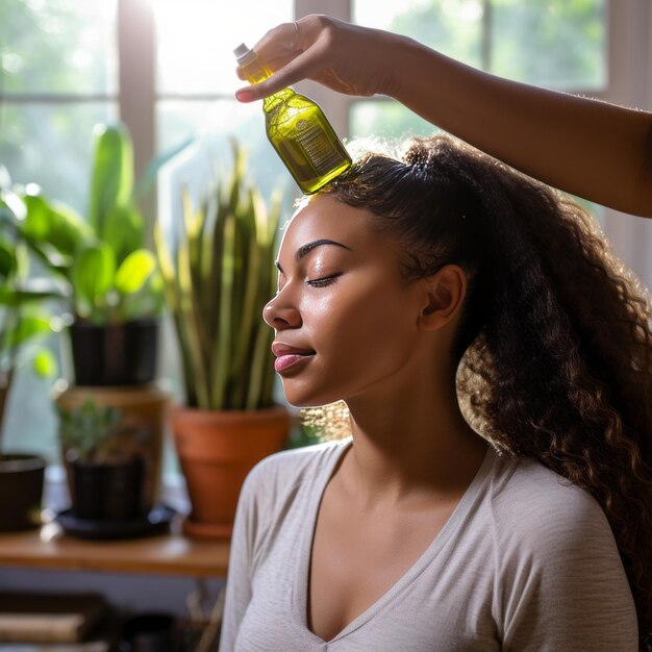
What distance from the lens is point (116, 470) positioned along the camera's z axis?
2266 millimetres

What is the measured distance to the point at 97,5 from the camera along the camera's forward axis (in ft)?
8.78

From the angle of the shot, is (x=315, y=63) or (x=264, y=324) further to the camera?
(x=264, y=324)

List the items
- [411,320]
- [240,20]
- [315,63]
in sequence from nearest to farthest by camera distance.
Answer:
[315,63], [411,320], [240,20]

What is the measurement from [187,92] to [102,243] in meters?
0.55

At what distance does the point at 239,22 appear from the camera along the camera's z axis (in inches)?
103

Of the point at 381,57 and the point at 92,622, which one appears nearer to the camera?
the point at 381,57

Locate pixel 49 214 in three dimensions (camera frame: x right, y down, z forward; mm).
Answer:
(-667, -270, 2350)

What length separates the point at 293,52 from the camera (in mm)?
1118

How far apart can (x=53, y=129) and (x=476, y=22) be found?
120cm

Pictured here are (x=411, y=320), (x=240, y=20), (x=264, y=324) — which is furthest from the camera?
(x=240, y=20)

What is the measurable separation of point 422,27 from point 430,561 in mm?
1779

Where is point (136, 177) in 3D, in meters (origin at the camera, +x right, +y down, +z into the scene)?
(-0.53, -0.41, 2.72)

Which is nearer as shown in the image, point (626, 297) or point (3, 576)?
point (626, 297)

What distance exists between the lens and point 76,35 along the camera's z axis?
2.70 meters

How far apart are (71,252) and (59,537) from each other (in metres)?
0.68

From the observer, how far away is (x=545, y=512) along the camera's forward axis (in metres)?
1.12

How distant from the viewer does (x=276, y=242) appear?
236cm

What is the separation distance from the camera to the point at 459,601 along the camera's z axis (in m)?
1.11

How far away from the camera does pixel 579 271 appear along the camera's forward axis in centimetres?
126

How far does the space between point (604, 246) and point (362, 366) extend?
381 mm

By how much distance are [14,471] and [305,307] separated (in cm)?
138

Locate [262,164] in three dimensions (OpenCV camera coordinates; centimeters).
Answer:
(-17, -44, 267)
